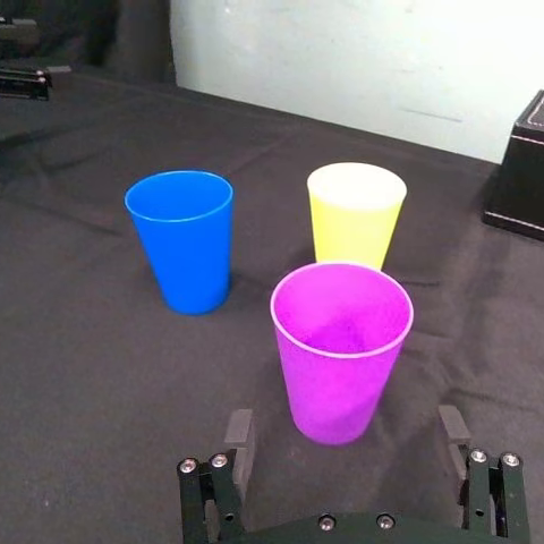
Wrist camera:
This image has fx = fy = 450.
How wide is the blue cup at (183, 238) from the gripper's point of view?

roughly 5.3 cm

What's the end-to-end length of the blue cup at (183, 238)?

roughly 9.5 cm

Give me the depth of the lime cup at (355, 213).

roughly 26.8 cm

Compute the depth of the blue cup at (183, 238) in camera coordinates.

roughly 25.8 cm

